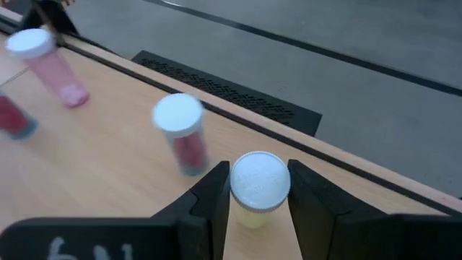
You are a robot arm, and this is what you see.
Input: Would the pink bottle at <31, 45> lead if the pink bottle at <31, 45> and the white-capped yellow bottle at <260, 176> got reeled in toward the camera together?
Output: No.
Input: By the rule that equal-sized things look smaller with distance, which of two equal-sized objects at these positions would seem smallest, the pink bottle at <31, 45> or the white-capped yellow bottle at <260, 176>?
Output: The pink bottle.
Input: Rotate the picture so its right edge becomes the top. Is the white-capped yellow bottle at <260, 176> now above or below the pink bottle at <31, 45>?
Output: Above.
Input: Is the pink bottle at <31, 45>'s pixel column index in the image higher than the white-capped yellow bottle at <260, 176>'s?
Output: No.
